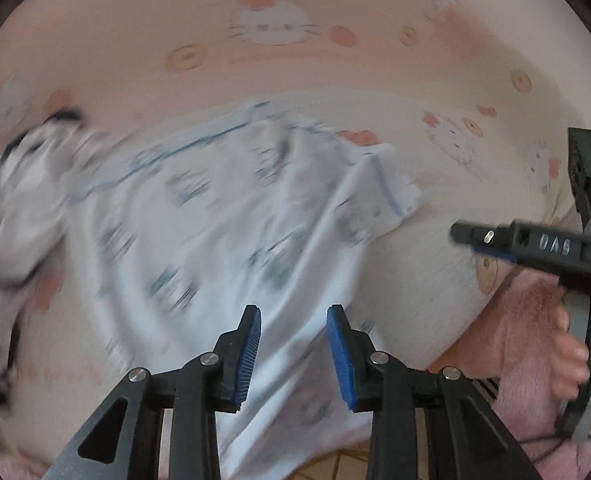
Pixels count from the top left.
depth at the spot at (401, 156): 11.3 inches
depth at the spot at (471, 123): 15.0 inches
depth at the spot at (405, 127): 12.7 inches
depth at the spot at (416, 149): 11.9 inches
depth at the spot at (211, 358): 3.0 inches
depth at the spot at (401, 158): 11.3 inches
